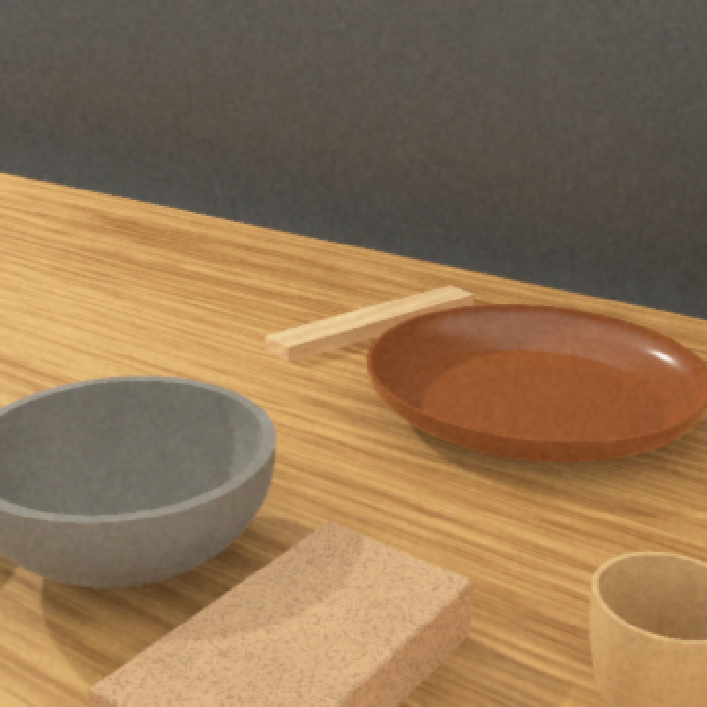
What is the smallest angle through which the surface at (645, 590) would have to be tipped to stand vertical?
6°
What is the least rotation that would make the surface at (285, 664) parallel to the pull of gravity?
90°
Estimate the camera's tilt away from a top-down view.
67°
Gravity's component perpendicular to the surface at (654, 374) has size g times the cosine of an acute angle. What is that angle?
29°
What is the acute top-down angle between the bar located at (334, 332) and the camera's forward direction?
50°
